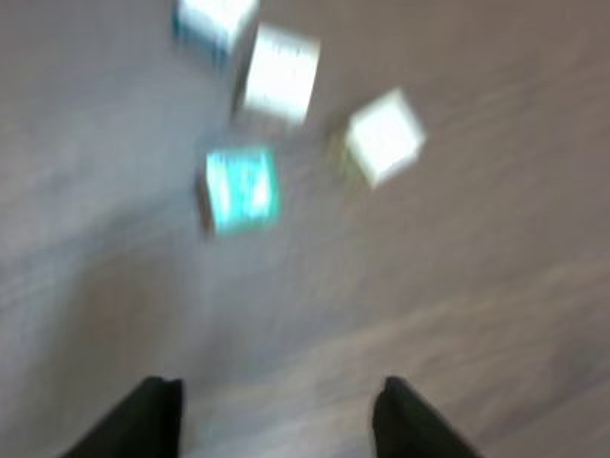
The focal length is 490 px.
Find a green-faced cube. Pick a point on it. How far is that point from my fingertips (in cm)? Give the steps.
Where the fingertips would meet: at (256, 405), depth ≈ 9.5 cm
Green-faced cube: at (241, 186), depth ≈ 21.8 cm
Ahead = object depth - fingertip depth = 21.8 - 9.5 = 12.3 cm
Right of the fingertips ≈ -0.8 cm
Down from the fingertips ≈ -5.4 cm
Total distance = √(ahead² + right² + down²) = √(12.3² + (-0.8)² + (-5.4)²) = 13.5 cm
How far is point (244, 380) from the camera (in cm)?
24.6
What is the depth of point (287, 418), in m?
0.250
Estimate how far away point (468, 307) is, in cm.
27.5
